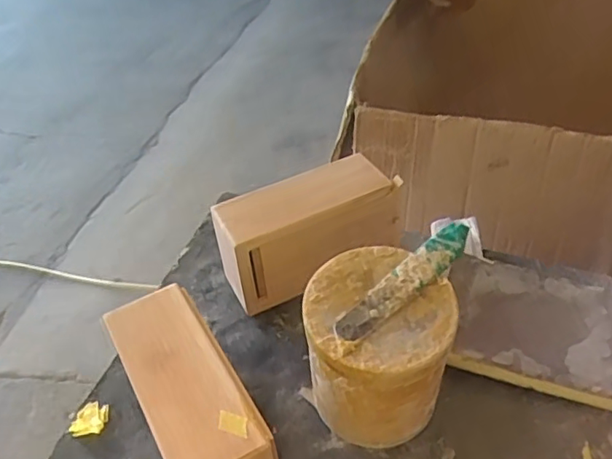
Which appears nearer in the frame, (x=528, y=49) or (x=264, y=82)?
(x=528, y=49)

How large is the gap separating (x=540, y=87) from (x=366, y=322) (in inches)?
32.09

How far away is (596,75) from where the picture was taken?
0.935 m

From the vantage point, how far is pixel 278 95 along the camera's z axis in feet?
3.992

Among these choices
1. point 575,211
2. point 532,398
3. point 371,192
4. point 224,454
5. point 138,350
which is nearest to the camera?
point 224,454

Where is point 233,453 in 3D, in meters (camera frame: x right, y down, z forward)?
(-0.035, 0.107, 0.272)

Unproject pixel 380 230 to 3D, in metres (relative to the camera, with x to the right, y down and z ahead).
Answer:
(0.056, 0.001, 0.430)

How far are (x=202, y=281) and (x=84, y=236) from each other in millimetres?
627

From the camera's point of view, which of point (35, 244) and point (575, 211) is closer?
point (575, 211)

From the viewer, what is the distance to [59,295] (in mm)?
935

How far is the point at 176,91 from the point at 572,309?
38.98 inches

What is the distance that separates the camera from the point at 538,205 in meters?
0.609

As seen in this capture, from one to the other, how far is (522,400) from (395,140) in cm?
34.3

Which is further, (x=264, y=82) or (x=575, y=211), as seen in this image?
(x=264, y=82)

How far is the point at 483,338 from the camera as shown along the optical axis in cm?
38.0

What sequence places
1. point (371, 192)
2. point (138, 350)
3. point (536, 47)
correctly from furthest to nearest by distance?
point (536, 47) > point (371, 192) > point (138, 350)

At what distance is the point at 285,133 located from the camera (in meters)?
1.135

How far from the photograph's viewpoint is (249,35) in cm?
129.7

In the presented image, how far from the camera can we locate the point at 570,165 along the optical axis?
1.893 feet

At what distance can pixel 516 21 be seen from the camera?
946mm

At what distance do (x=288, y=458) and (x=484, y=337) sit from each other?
0.150 metres

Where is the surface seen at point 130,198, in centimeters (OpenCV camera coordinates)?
(-32.2, -5.7, 104.6)

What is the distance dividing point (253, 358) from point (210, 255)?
11.0 centimetres
